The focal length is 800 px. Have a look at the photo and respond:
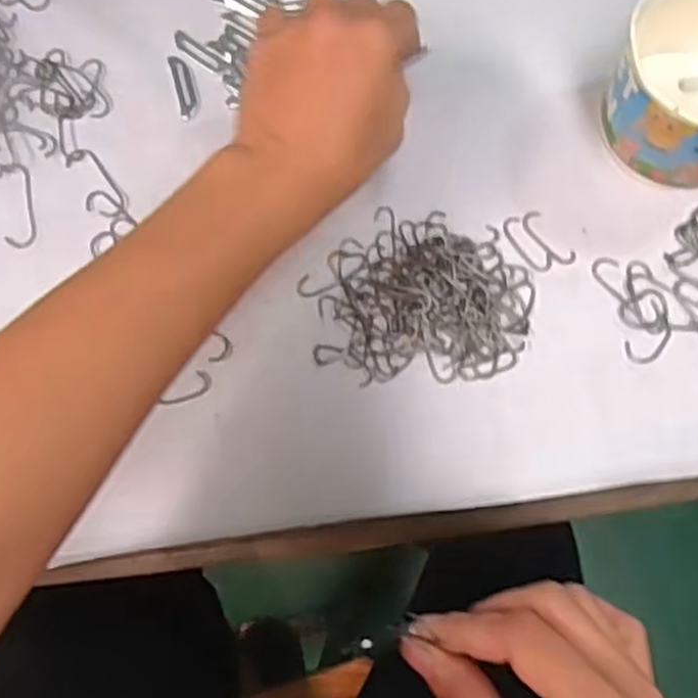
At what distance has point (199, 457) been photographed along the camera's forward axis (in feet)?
1.273

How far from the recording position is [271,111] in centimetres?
32.2

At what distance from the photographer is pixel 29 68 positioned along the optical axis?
1.431 feet

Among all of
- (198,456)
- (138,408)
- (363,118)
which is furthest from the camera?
(198,456)

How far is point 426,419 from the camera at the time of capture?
15.41 inches

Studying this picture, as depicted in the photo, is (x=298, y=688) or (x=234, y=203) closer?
(x=234, y=203)

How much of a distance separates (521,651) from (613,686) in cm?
3.2

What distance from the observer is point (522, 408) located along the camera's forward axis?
0.391 m

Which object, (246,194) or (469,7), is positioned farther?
(469,7)

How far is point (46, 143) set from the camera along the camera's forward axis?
0.427m

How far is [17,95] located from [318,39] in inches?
8.04

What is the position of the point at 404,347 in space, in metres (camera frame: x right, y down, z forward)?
(0.028, -0.001, 0.402)

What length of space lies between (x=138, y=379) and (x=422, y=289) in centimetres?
17.2

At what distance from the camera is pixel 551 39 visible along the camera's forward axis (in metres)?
0.450

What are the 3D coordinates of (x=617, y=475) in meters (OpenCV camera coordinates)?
(0.129, 0.060, 0.387)

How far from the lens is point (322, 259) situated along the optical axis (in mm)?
412

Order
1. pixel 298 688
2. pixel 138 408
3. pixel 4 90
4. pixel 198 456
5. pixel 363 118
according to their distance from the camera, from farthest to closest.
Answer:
1. pixel 298 688
2. pixel 4 90
3. pixel 198 456
4. pixel 363 118
5. pixel 138 408

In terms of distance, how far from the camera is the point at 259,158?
313mm

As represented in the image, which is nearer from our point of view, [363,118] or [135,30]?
[363,118]

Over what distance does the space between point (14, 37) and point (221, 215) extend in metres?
0.238

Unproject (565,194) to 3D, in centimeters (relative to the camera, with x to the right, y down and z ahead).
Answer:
(11.5, -8.2, 42.1)

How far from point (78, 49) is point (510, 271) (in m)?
0.272

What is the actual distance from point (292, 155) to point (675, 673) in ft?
3.241
